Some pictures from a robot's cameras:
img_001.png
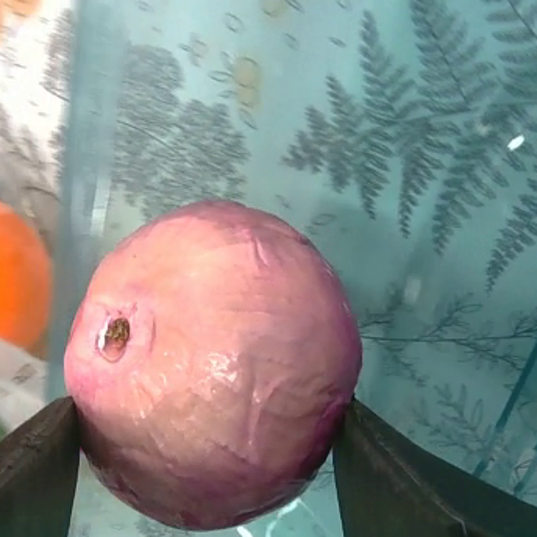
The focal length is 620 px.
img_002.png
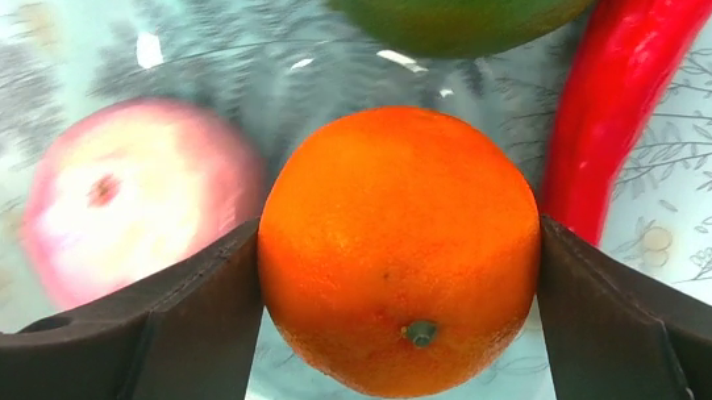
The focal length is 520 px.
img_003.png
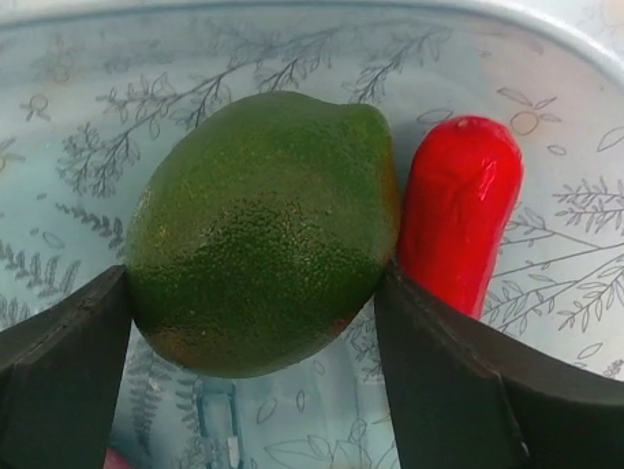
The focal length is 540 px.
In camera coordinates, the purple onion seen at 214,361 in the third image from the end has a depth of 4.5 inches.
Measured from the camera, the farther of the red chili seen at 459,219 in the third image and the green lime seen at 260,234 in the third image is the red chili.
